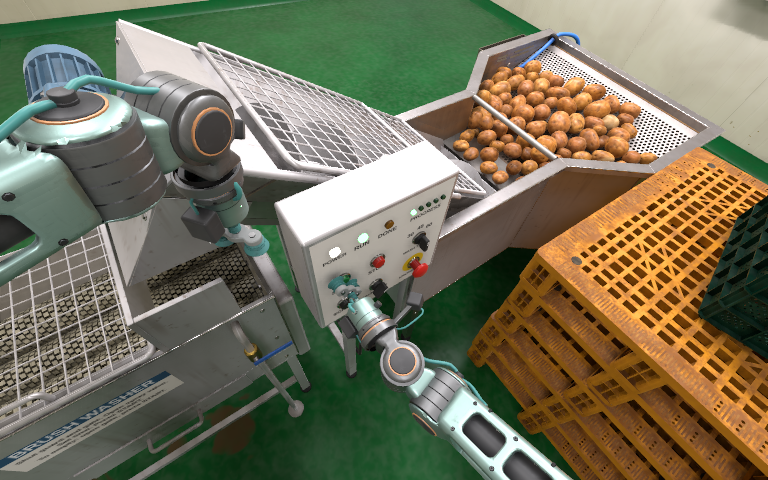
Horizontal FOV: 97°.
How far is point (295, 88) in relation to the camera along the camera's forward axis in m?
0.941

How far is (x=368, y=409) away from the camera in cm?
155.7

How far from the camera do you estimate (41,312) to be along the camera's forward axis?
3.109 ft

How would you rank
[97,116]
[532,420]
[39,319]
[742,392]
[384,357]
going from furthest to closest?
[532,420] > [39,319] > [742,392] > [384,357] > [97,116]

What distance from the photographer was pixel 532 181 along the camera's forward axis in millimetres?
1236

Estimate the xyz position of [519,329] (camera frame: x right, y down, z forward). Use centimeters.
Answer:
(53.8, 35.5, 135.1)

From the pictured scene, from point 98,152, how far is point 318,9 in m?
4.893

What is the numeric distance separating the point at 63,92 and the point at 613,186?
1.670 metres

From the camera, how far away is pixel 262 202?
0.731 m

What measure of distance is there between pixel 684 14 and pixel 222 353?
4048 mm

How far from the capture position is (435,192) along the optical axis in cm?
62.2

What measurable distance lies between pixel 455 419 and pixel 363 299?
233 mm

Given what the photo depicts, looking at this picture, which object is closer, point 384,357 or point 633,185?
point 384,357

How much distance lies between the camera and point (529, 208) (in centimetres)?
152.2

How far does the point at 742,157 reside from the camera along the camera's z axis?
275.6cm

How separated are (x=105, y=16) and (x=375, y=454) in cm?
487.4

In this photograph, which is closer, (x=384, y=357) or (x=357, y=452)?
(x=384, y=357)

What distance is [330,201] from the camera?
557 millimetres

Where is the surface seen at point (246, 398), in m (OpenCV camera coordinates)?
(-0.629, 0.725, 1.555)

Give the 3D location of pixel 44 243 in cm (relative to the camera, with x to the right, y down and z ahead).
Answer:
(-23.0, 0.2, 23.0)

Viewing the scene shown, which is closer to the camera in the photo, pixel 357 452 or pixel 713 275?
pixel 713 275

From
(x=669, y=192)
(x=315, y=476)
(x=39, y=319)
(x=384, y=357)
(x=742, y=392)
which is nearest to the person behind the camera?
(x=384, y=357)

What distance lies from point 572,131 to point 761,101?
7.224 ft
